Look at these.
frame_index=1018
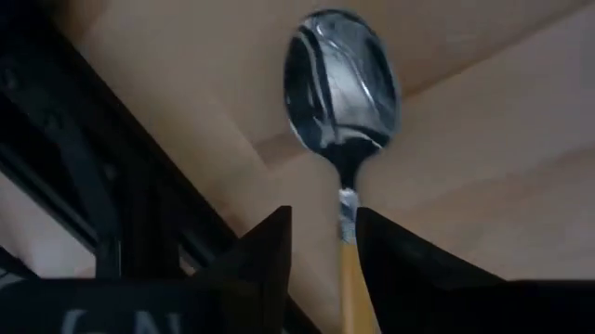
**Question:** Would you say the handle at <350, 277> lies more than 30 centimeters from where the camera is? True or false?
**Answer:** False

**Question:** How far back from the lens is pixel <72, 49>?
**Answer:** 12.2 centimeters

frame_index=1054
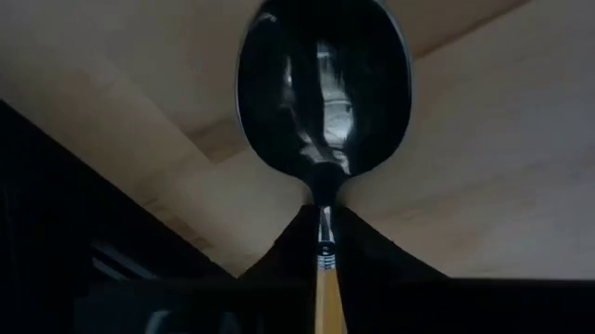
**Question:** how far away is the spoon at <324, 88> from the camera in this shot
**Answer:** 8.3 centimeters

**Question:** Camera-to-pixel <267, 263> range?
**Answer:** 6.4 centimeters

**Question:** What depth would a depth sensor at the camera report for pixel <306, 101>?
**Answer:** 8.5 centimeters

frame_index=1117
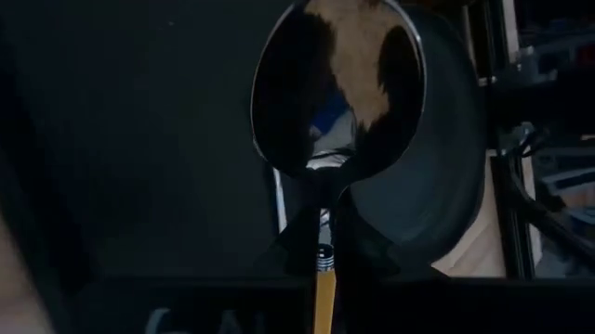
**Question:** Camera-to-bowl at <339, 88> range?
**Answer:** 11.1 centimeters

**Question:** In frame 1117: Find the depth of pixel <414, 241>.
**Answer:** 31.5 centimeters

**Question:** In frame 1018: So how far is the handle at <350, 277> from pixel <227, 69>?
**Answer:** 11.3 centimeters

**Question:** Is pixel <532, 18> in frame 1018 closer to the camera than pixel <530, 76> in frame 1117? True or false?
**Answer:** True

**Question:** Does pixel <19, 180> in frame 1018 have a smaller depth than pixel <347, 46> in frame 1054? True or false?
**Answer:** False

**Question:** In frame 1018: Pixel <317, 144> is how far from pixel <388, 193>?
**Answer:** 4.3 centimeters

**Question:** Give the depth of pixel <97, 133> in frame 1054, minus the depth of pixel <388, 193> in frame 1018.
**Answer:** -3.9 centimeters

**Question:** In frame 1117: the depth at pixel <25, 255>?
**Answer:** 14.0 centimeters

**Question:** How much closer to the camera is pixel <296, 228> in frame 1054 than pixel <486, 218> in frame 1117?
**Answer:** 37.0 centimeters

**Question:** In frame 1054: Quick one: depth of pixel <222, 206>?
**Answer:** 11.4 centimeters

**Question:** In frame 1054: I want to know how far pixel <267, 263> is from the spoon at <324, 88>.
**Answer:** 4.8 centimeters

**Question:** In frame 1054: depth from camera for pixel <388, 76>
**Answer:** 7.9 centimeters

